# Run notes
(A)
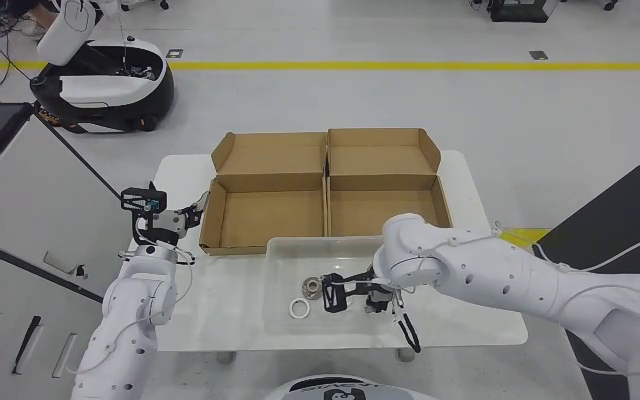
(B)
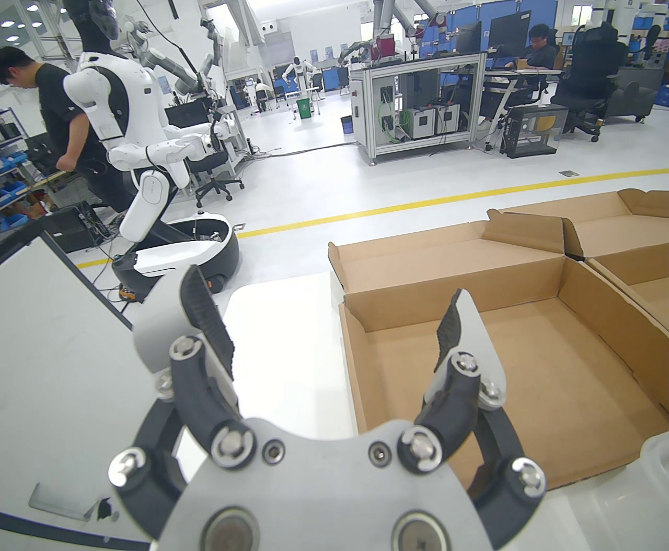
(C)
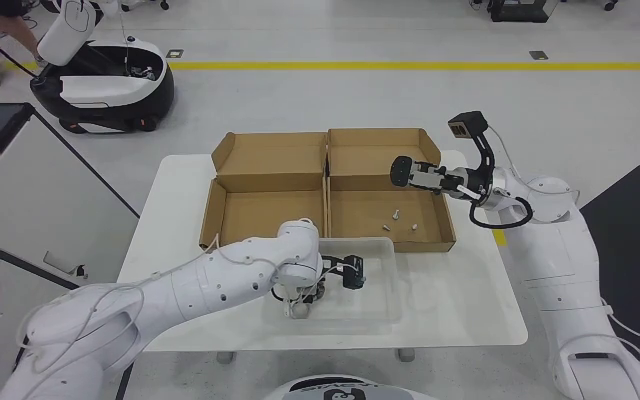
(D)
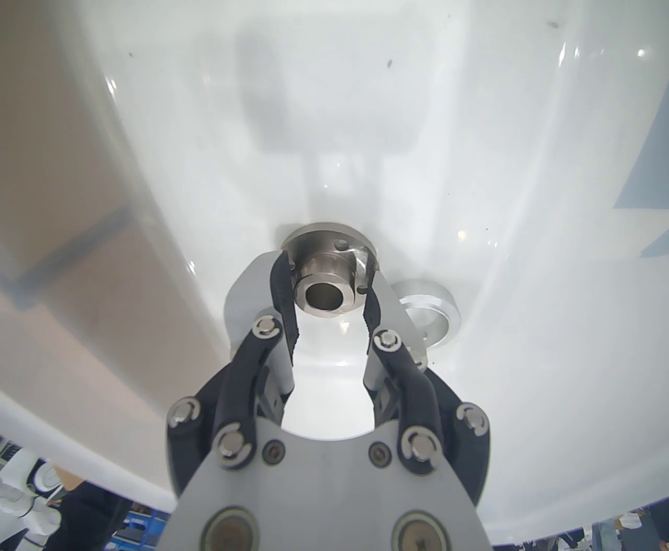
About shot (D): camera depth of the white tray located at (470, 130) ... 0.1m
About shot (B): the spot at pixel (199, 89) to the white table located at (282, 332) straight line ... 3.8m
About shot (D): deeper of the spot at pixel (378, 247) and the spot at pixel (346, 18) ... The spot at pixel (378, 247)
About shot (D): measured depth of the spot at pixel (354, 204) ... 0.1m
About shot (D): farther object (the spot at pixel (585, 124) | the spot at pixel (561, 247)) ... The spot at pixel (561, 247)
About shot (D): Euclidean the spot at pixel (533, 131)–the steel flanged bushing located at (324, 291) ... 0.1m
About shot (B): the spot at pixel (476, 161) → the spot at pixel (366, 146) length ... 1.1m
